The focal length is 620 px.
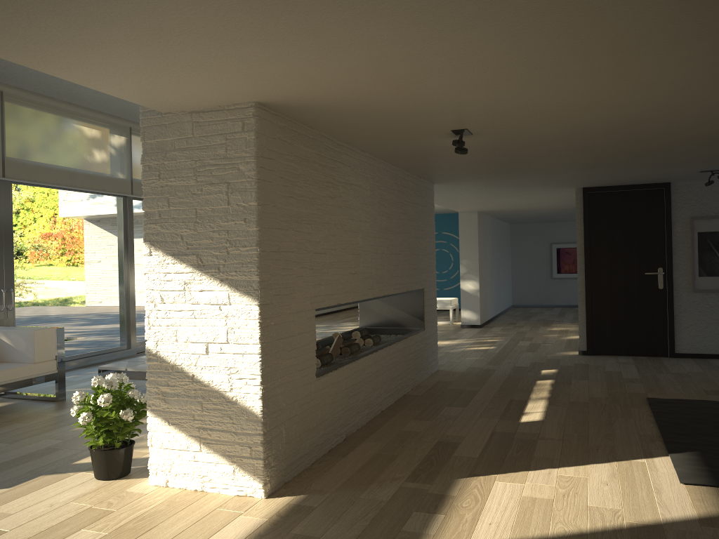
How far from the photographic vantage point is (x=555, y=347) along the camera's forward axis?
7919 mm

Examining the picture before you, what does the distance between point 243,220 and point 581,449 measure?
240 centimetres

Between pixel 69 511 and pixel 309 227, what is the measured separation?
1.88 meters

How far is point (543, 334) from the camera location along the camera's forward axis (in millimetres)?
9323

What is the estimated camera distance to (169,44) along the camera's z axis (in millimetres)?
2240

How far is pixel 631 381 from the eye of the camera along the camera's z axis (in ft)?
18.7

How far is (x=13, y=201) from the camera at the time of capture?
6482 millimetres

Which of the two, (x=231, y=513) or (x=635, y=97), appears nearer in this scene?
(x=231, y=513)

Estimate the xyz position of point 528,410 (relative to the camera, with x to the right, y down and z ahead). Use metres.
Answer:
(1.27, 1.13, 4.69)

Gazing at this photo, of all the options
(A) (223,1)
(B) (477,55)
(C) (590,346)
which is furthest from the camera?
(C) (590,346)

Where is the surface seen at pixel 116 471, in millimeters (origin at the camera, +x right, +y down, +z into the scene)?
(-1322, 1144, 3384)

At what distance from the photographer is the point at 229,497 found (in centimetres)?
308

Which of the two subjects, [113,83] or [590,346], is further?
[590,346]

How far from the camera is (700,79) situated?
286 cm

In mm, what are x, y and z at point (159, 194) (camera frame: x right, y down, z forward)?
(-1045, -353, 3256)

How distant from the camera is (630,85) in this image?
293cm

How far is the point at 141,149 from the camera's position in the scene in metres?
8.26

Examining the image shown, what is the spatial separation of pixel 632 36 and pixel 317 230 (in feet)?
6.59

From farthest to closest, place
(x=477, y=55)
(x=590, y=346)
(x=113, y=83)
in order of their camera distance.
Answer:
(x=590, y=346) → (x=113, y=83) → (x=477, y=55)

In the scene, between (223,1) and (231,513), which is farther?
(231,513)

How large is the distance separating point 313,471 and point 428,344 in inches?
115

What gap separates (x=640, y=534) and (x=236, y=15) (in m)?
2.53

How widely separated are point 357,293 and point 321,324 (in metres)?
7.40
